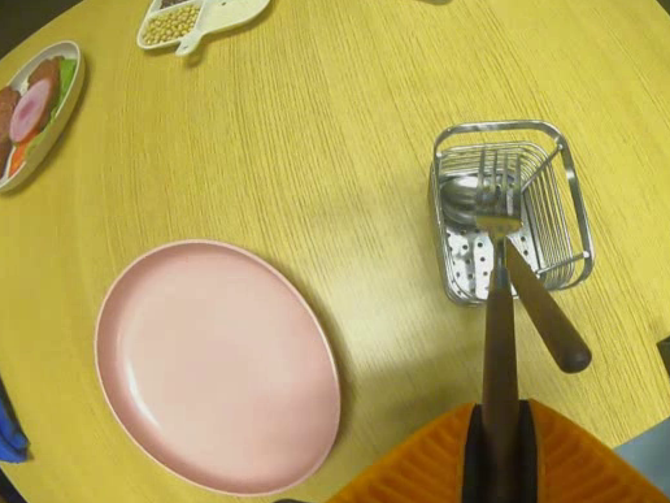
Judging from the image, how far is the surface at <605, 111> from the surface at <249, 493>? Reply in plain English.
Roughly 47.0cm.
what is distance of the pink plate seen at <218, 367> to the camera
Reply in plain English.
Maybe 29.1cm.
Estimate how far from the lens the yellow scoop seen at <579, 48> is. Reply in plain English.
I can't tell, because I don't see any yellow scoop.
